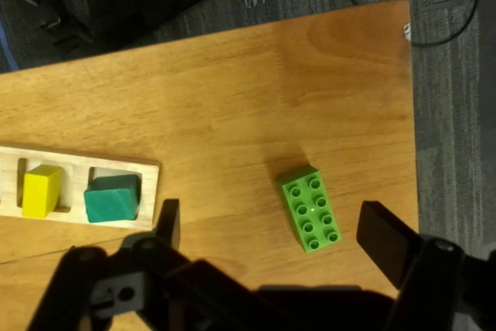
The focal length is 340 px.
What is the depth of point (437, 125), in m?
1.236
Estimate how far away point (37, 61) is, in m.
1.039
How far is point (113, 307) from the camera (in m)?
0.112
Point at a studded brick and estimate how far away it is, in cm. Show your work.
Position in the image: (310, 214)
Edges: (295, 171), (324, 246)
Span in pixels = √((324 − 295)² + (246 − 171)²) = 80 px
True span ≈ 6.6 cm
Depth = focal length × true span / span in pixels = 340 × 6.6 / 80 = 28.1 cm
